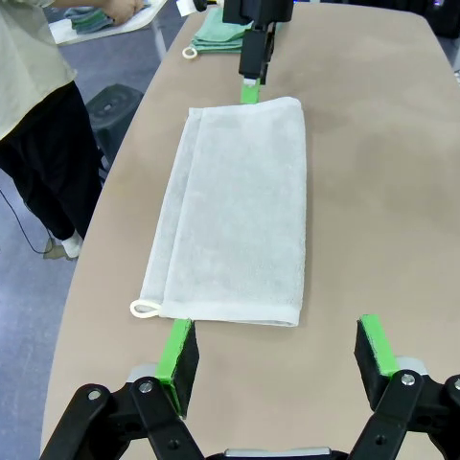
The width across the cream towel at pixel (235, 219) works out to 191 mm.
